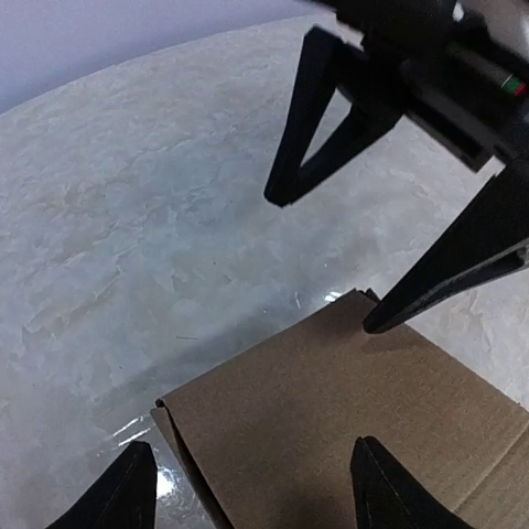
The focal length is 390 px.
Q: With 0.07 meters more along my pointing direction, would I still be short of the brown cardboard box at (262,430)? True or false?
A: False.
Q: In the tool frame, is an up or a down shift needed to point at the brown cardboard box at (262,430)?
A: Down.
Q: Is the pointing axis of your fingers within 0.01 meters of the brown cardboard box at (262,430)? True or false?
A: False.
